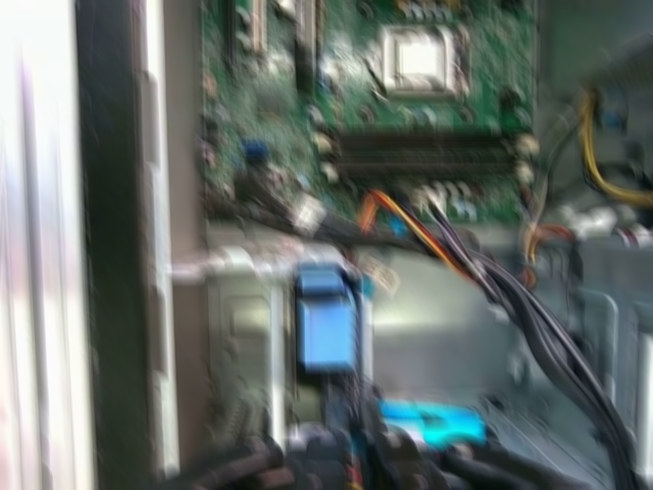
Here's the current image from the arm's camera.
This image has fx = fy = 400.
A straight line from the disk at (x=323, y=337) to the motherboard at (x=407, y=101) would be 21 centimetres long.
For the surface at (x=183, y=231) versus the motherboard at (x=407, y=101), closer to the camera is the surface at (x=183, y=231).
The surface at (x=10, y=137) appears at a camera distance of 30 centimetres.
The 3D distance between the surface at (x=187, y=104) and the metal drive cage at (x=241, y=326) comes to 16 centimetres.
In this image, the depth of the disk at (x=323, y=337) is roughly 16 centimetres.
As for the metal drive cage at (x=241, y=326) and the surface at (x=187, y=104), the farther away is the metal drive cage at (x=241, y=326).
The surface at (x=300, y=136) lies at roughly 29 centimetres from the camera.
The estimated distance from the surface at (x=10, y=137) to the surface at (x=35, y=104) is 3 centimetres.
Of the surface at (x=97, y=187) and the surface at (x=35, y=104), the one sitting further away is the surface at (x=35, y=104).
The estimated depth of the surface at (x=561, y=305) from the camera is 25 centimetres.
